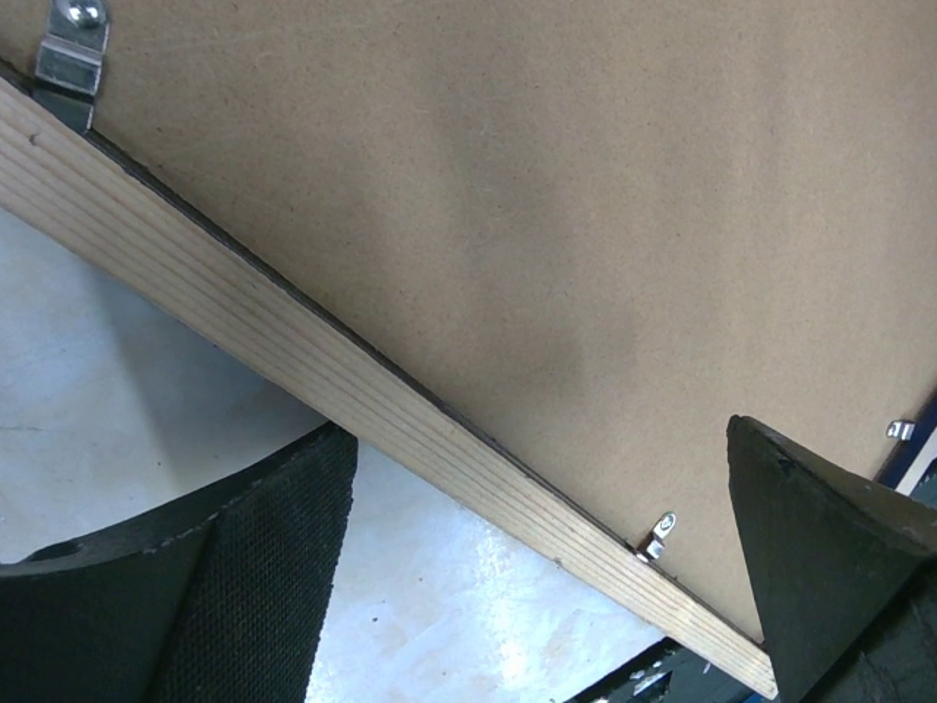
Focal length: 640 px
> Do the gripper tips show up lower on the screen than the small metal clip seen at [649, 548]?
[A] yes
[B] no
[B] no
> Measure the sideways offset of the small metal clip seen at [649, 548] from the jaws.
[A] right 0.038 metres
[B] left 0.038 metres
[A] right 0.038 metres
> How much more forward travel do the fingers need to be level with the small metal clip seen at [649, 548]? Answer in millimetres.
11 millimetres.
